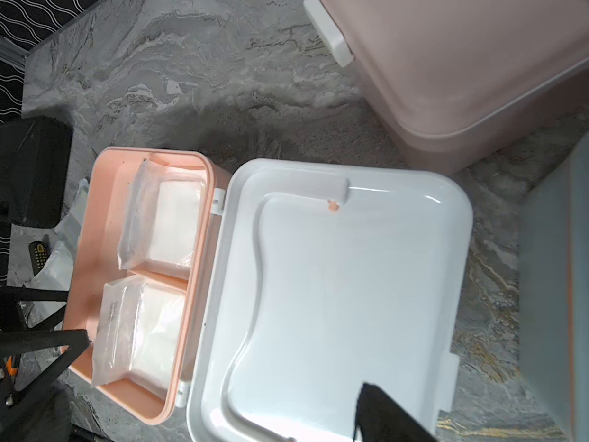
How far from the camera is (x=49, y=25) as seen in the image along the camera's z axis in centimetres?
59.6

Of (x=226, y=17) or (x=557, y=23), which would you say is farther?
(x=226, y=17)

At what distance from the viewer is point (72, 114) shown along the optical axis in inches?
20.94

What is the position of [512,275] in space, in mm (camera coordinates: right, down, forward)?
(164, 41, 301)

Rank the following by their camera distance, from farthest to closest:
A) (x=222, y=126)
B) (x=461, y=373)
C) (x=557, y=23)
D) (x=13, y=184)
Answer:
(x=13, y=184)
(x=222, y=126)
(x=461, y=373)
(x=557, y=23)

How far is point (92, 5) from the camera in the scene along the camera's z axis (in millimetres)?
564

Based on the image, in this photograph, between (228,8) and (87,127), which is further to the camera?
(87,127)

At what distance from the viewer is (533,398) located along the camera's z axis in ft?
0.935

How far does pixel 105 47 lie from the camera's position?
52.0 centimetres

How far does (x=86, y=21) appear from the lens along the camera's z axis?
1.819 feet

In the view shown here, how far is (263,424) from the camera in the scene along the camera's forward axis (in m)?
0.244

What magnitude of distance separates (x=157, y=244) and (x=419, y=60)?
0.819ft

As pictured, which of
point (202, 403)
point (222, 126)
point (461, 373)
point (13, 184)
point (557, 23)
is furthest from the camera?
point (13, 184)

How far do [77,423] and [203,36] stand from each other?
58.3cm

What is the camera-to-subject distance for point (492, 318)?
30.0 centimetres

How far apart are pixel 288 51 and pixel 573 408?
369mm

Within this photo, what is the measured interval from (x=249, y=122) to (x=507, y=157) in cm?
25.2

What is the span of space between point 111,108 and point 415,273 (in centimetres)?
51.5

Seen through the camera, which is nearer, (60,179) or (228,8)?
(228,8)

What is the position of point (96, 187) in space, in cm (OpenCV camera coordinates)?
(-23.0, -3.7, 32.9)

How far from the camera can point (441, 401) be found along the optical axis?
20.7 centimetres

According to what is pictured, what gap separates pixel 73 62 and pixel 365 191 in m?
0.637

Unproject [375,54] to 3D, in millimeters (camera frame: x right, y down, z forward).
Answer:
(43, -89, 201)
